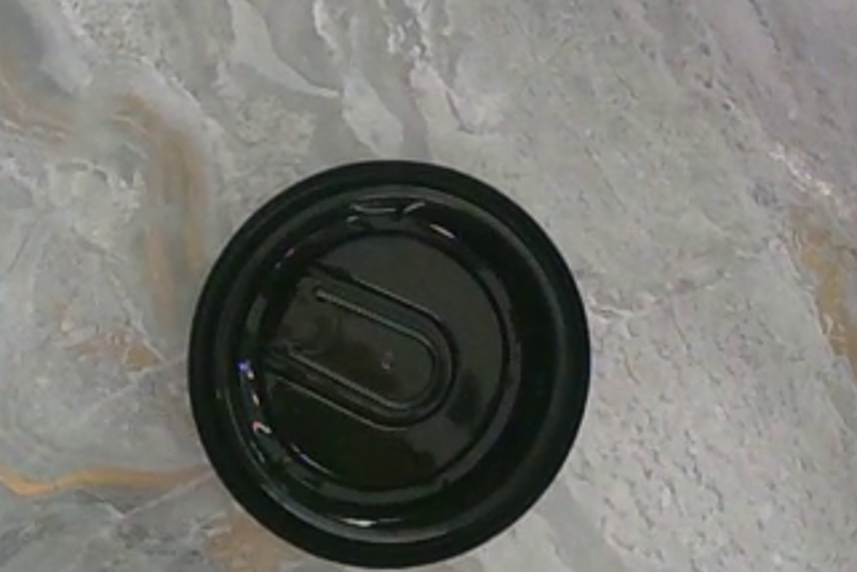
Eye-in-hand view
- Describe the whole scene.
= A shiny round black plastic lid sits on a grey, marble-like surface with pale veins and orange-brown streaks. The lid has a raised rim and a U-shaped ridge in its middle. Nothing else is on the visible part of the surface.
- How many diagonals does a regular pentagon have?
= A regular pentagon has five diagonals.
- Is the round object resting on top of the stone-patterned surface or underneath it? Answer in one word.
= On
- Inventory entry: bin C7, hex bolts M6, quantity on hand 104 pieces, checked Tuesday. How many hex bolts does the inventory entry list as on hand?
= The entry lists 104 pieces on hand.
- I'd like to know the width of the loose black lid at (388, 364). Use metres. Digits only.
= 0.09
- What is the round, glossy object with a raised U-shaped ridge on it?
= A black plastic lid
